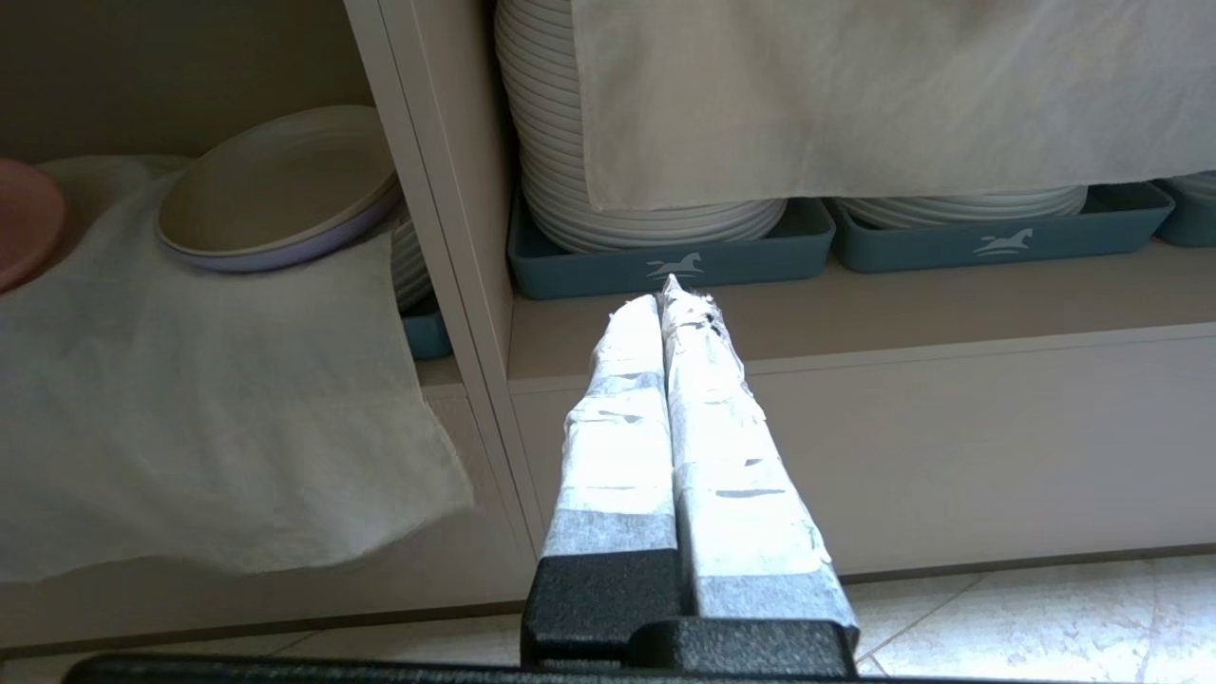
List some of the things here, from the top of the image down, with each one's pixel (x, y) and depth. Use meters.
1. stacked white plate: [535, 41], 0.388 m
2. beige cloth: [684, 103], 0.384 m
3. cream plate: [287, 180], 0.485 m
4. pink plate: [32, 206], 0.473 m
5. stacked white plate: [893, 213], 0.459 m
6. blue plastic tray: [1123, 218], 0.464 m
7. purple plate: [322, 244], 0.408 m
8. blue plastic tray: [798, 247], 0.460 m
9. stacked white plate: [410, 278], 0.429 m
10. blue plastic tray: [425, 330], 0.421 m
11. beige cloth: [152, 404], 0.417 m

